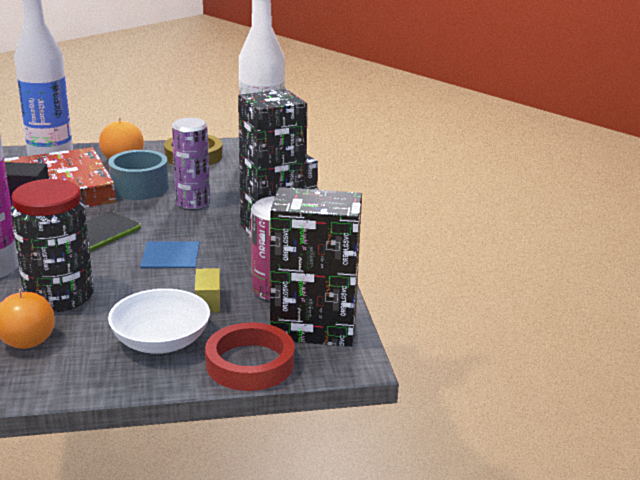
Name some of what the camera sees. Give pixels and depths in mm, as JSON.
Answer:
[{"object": "box", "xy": [270, 146], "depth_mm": 1216}]

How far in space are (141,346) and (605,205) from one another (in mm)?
2223

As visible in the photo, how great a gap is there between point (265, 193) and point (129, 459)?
2.572ft

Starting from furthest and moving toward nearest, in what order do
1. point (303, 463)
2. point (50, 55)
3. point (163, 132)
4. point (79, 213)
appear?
point (163, 132), point (303, 463), point (50, 55), point (79, 213)

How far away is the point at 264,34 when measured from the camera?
1426 millimetres

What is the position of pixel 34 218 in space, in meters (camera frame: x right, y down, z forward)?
(-0.334, -0.025, 1.041)

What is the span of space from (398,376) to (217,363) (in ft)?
3.658

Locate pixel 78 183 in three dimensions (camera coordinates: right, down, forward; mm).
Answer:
(-372, -87, 1371)

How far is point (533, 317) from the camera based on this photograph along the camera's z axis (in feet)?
7.466

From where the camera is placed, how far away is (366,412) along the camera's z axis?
1.917 metres

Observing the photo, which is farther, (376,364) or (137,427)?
(137,427)

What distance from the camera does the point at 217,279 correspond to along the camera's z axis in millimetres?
1119

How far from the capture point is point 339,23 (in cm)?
438.4

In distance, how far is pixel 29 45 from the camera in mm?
1414

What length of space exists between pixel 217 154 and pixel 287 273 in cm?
57.4

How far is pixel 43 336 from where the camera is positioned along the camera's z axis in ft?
3.339

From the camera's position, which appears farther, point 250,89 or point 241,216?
point 250,89

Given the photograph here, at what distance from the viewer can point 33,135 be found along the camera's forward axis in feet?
4.841
